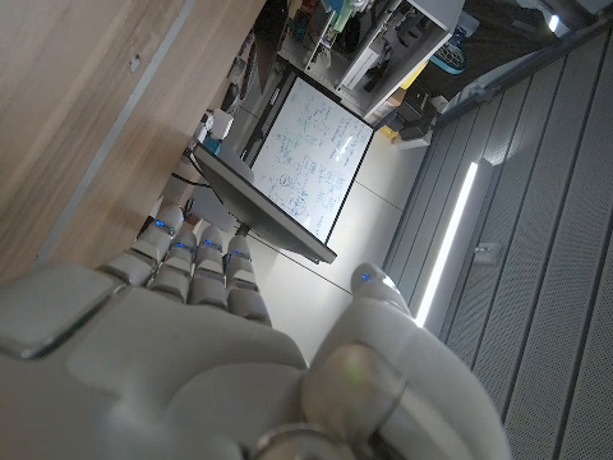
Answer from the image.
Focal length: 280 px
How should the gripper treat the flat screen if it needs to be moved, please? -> Hold it by the frame or stand, gently, without pressing the panel.
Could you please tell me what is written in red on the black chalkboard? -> It's a whiteboard, with blue-green writing.
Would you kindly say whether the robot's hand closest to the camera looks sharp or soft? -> It looks rather soft and blurry.
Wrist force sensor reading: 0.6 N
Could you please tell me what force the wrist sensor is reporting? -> It reports 0.6 N.
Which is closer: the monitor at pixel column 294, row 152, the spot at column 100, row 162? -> the spot at column 100, row 162
